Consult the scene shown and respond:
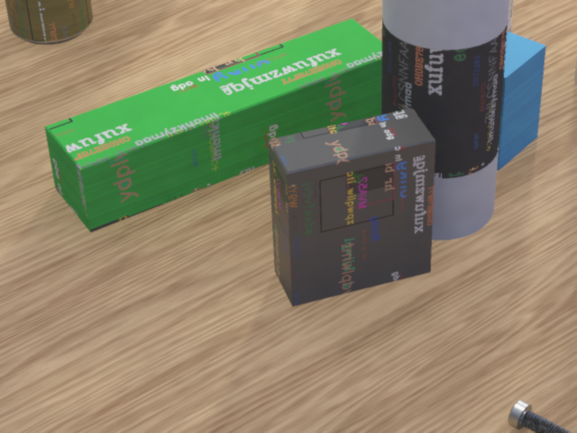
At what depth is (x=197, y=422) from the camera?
63.8cm

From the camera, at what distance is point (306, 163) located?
64.8 centimetres

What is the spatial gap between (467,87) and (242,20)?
0.268 metres

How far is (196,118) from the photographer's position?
29.52 inches

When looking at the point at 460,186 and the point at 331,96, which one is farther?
the point at 331,96

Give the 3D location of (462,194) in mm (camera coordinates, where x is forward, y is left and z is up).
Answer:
(714, -87, 11)

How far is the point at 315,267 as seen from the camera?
26.93 inches

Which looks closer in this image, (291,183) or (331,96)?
(291,183)

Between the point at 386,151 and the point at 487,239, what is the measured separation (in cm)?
10.4

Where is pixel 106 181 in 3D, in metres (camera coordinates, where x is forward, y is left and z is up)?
(0.732, 0.094, 0.018)

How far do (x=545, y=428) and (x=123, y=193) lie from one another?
25.6 centimetres

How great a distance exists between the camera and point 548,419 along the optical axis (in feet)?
2.036

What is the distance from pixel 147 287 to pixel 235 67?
0.147 metres

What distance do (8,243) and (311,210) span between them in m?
0.177

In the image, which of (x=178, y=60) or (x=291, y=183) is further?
(x=178, y=60)

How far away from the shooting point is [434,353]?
0.668 metres

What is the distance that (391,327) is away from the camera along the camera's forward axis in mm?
682

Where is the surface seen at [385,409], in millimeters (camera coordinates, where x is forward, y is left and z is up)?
(640, -44, -87)

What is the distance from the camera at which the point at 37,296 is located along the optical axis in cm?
70.8

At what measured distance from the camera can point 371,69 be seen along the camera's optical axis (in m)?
0.791

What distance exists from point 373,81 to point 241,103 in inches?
3.28

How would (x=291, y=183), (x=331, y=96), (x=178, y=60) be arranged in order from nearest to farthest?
(x=291, y=183) < (x=331, y=96) < (x=178, y=60)

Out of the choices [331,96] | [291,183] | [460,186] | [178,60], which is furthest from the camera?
[178,60]
